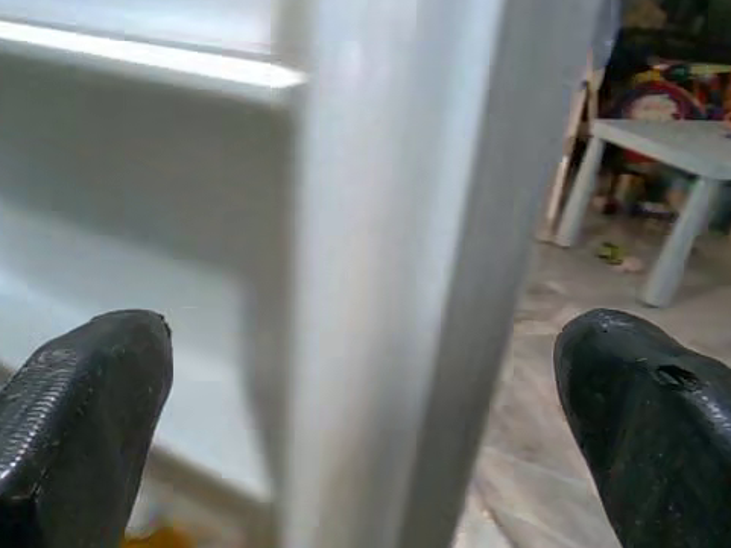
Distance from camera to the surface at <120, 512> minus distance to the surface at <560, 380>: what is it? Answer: Depth difference is -2.6 centimetres.
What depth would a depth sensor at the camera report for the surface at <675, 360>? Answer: That's 8.0 centimetres.
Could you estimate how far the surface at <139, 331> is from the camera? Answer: Roughly 8.9 centimetres from the viewpoint.
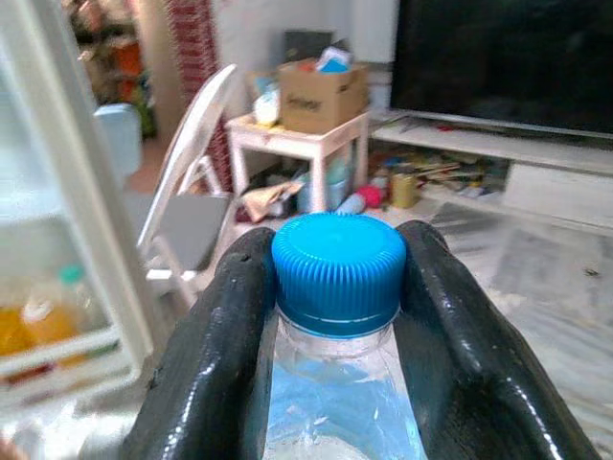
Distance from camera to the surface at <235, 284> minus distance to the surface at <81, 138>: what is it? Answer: Depth difference is -45.4 centimetres.
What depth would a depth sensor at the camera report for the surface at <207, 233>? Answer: That's 89.1 centimetres.
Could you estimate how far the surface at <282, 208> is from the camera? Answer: Roughly 163.5 centimetres from the viewpoint.
